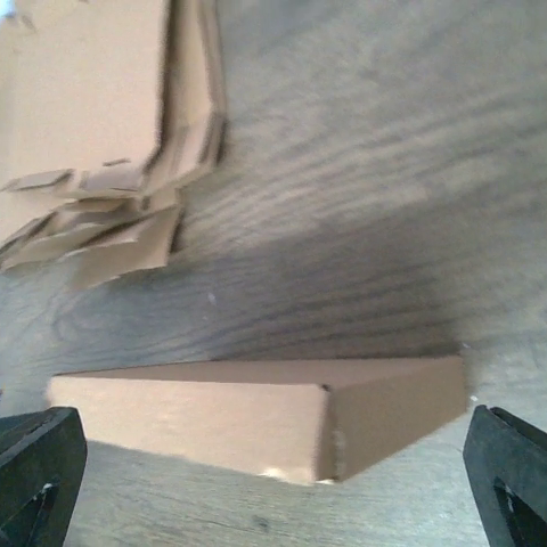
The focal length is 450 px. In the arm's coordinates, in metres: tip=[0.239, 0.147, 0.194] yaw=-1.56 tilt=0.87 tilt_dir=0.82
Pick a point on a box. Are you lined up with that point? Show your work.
Box: at (301, 422)
Going straight down, the gripper lands at: (499, 371)
Error right in the image ~ -0.026 m
Error up in the image ~ -0.008 m
Image right, in the arm's axes = (cos(yaw), sin(yaw)) = (cos(-1.56), sin(-1.56)) = (0.011, -1.000)
Image up, in the arm's axes = (-sin(yaw), cos(yaw)) = (1.000, 0.011)
Move = error right * image right + error up * image up = -0.026 * (0.011, -1.000) + (-0.008) * (1.000, 0.011) = (-0.008, 0.026) m
Target = tip + move = (0.239, 0.147) + (-0.008, 0.026) = (0.231, 0.173) m
Distance to move = sqrt((-0.008)**2 + 0.026**2) = 0.027 m
Lined up (within 0.02 m)? 0.027 >= 0.02, so no
